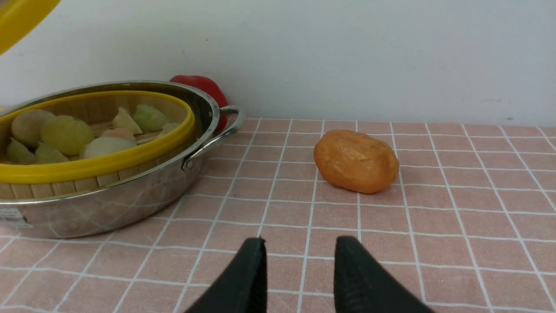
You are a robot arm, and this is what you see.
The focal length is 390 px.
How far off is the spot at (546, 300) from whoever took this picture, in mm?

277

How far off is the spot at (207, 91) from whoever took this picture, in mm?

503

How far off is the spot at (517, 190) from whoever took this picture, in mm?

391

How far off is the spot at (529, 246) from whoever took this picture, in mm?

323

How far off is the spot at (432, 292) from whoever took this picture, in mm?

286

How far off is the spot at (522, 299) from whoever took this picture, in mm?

278

